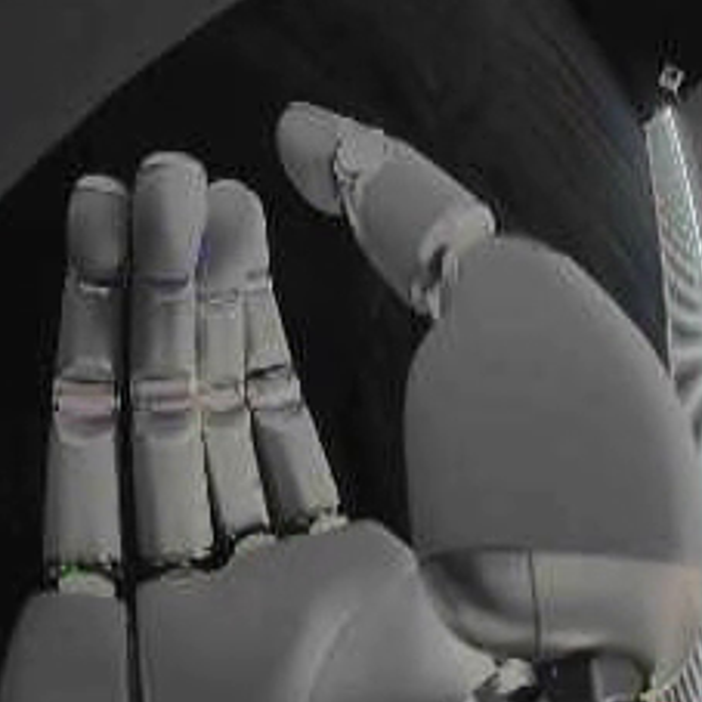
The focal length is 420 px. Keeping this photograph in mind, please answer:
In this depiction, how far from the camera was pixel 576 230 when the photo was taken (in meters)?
1.219

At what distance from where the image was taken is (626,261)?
4.503 feet

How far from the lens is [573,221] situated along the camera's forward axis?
1222mm

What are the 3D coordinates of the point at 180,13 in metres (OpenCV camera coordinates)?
(-0.147, -0.228, 0.289)

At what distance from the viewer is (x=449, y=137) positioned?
0.997 m

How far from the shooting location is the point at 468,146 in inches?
40.29

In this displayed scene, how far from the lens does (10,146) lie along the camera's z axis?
0.201m

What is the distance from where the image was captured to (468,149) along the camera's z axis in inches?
40.08

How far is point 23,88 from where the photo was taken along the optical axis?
178mm

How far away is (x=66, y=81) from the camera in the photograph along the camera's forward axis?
215 mm
